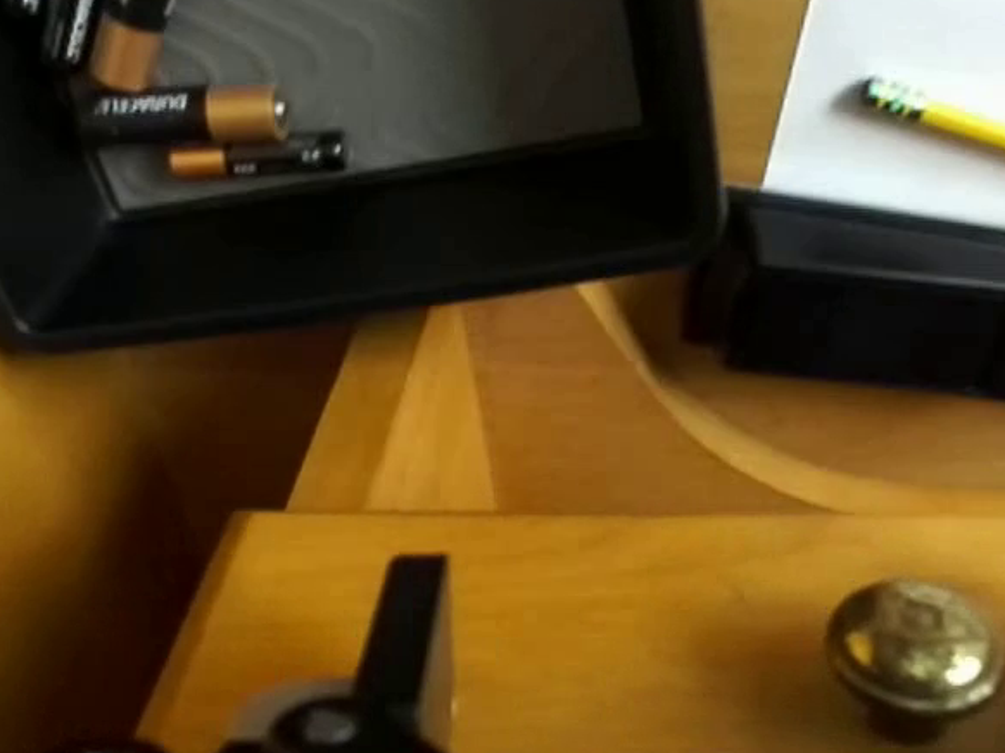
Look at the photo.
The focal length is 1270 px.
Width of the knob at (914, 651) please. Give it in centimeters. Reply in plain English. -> To grasp the knob at (914, 651), the gripper must open about 2.2 cm.
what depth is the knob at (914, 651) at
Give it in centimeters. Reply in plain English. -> The knob at (914, 651) appears at a camera distance of 15.9 cm.
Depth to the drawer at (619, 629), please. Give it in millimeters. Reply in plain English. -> The z-distance from the camera to the drawer at (619, 629) is 180 mm.
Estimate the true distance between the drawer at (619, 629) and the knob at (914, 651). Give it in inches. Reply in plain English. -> The estimated distance from the knob at (914, 651) to the drawer at (619, 629) is 1.6 in.
